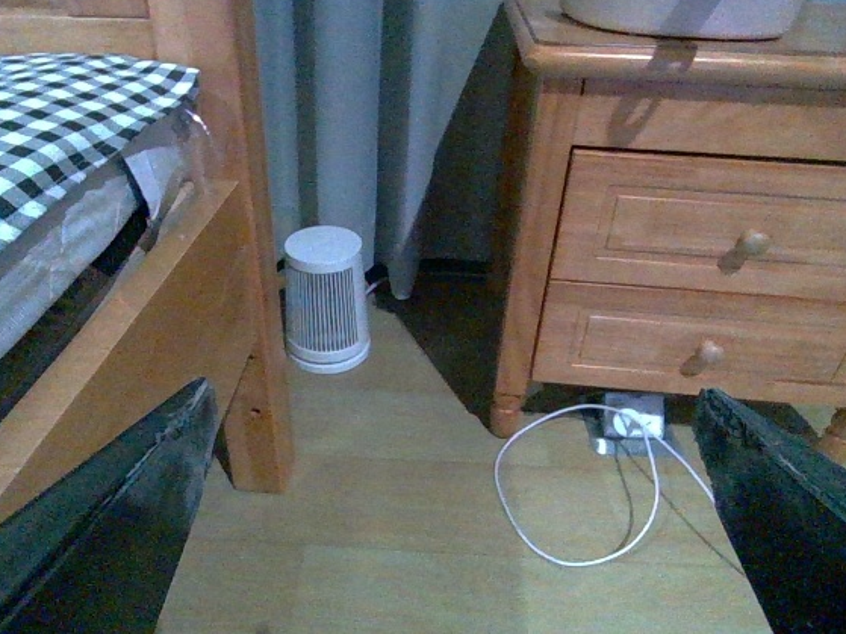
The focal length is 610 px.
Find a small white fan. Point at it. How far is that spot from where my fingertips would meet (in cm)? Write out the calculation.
Where the fingertips would meet: at (453, 406), depth ≈ 10.2 cm
Small white fan: at (326, 300), depth ≈ 84.8 cm
Forward = object depth - fingertip depth = 84.8 - 10.2 = 74.6 cm
Right of the fingertips ≈ -11.3 cm
Down from the fingertips ≈ 0.8 cm
Total distance = √(forward² + right² + down²) = √(74.6² + (-11.3)² + 0.8²) = 75.5 cm
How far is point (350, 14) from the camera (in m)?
0.798
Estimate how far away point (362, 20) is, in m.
0.808
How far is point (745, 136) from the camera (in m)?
0.539
